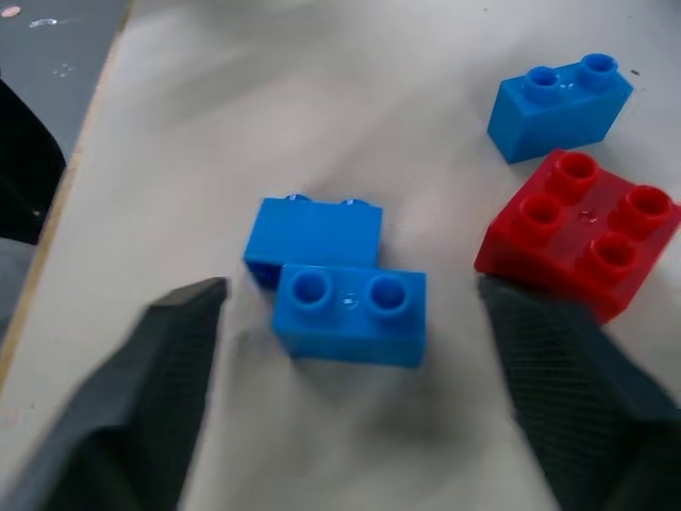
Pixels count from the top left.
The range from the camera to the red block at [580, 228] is 8.5cm.
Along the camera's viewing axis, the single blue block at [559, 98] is 10.9cm out.
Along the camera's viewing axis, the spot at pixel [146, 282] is 11.1cm out.
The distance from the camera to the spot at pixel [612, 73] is 10.6cm.
